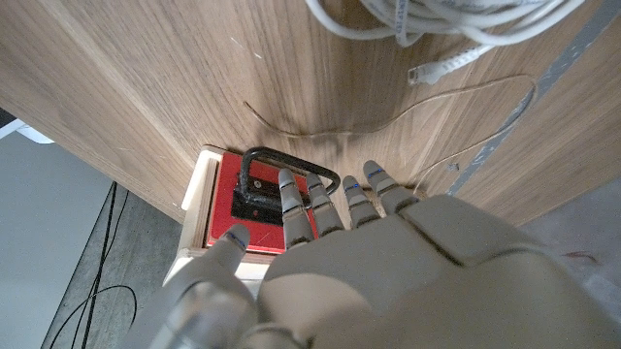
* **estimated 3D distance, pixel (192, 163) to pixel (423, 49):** 25 centimeters
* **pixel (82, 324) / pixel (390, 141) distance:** 127 centimeters
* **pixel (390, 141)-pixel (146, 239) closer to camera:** pixel (390, 141)
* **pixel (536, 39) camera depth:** 16 centimeters
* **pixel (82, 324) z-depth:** 85 centimeters
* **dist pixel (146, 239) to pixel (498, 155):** 124 centimeters
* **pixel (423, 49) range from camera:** 16 centimeters
